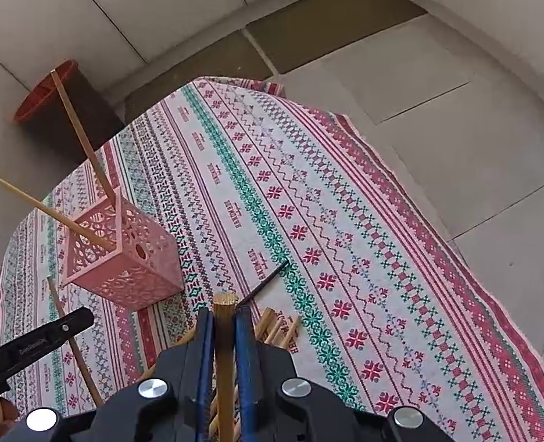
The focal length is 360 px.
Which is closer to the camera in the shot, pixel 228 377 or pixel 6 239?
pixel 228 377

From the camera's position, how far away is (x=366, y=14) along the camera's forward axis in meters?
0.94

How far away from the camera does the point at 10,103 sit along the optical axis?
2.920ft

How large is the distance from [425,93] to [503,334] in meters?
0.62

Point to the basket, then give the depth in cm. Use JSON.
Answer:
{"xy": [126, 261], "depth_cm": 28.4}

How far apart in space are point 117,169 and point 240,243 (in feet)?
0.88

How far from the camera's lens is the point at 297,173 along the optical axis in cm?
37.5

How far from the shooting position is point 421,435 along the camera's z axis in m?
0.06

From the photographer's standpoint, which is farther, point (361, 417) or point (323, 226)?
point (323, 226)

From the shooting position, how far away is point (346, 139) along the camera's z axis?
0.39 metres

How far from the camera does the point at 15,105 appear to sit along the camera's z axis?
916mm

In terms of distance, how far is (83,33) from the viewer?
0.94 m

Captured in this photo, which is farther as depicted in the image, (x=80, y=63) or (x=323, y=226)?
(x=80, y=63)

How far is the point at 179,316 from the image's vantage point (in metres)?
0.34

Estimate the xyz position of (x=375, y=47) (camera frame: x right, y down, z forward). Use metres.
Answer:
(0.284, -0.455, 0.844)

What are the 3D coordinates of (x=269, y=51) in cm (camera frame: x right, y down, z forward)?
(0.6, -51.3, 100.5)

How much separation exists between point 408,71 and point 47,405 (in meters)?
0.94

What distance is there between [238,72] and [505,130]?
0.75m
